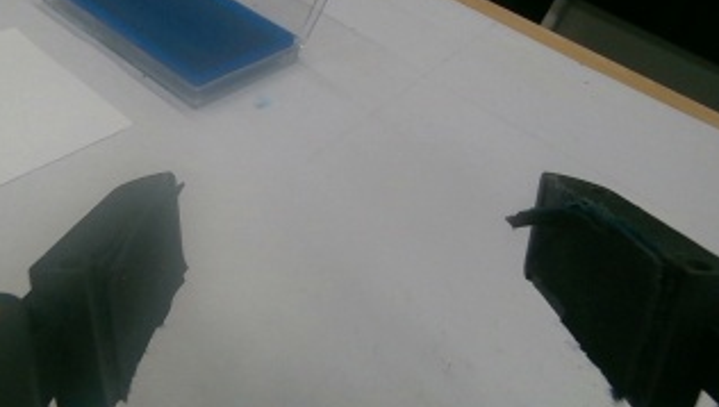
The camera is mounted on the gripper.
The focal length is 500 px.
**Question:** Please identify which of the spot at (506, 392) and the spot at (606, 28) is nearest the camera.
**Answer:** spot at (506, 392)

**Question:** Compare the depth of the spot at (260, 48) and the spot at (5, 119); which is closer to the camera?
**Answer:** spot at (5, 119)

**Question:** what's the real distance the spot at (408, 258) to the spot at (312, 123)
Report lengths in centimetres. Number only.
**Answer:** 9.6

